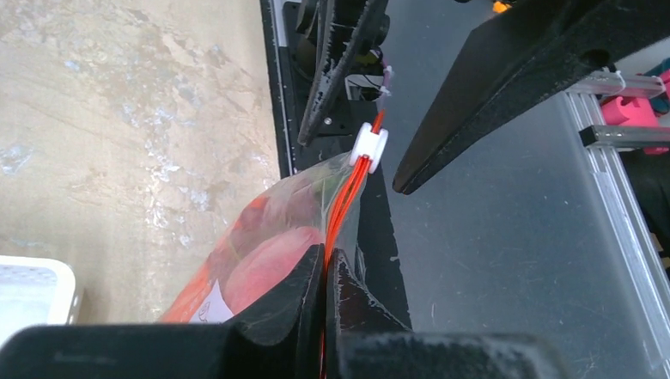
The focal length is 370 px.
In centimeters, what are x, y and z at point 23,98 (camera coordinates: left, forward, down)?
(30.4, 36.9, -8.9)

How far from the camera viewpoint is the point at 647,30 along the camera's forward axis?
0.281ft

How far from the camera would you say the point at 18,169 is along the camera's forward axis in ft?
1.137

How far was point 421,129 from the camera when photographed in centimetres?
13.4

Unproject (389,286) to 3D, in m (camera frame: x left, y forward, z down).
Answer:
(-0.062, 0.418, 0.110)

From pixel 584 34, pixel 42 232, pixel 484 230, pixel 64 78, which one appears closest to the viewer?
pixel 584 34

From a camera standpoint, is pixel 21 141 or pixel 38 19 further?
pixel 38 19

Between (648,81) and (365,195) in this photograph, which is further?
(648,81)

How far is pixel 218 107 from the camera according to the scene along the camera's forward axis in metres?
0.433

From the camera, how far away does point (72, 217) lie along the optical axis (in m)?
0.348

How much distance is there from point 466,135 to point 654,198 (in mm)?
923

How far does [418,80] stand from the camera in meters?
0.543

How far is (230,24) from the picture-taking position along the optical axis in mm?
478

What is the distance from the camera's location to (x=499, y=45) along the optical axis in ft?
0.351

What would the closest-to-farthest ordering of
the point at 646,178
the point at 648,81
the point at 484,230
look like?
1. the point at 484,230
2. the point at 648,81
3. the point at 646,178

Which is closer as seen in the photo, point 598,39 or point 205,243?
point 598,39

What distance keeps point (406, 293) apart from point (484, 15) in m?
0.517

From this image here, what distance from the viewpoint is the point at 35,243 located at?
33.2 centimetres

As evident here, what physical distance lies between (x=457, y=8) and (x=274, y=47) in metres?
0.346

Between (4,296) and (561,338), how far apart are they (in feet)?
1.978

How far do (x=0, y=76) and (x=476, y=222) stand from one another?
1.807 feet

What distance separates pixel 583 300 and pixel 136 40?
0.670 meters

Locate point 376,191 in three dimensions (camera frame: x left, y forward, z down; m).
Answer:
(-0.051, 0.455, 0.002)
